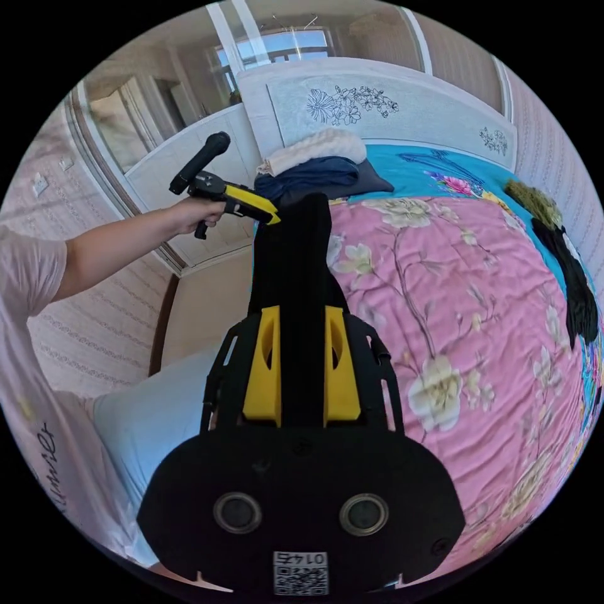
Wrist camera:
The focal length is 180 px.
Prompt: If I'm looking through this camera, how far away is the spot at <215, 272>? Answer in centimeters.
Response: 121.8 centimeters.

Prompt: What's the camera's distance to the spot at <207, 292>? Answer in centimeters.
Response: 114.0 centimeters.

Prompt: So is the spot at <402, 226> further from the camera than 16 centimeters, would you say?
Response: Yes.

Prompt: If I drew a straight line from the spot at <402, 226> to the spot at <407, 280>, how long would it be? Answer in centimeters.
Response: 16.1 centimeters.

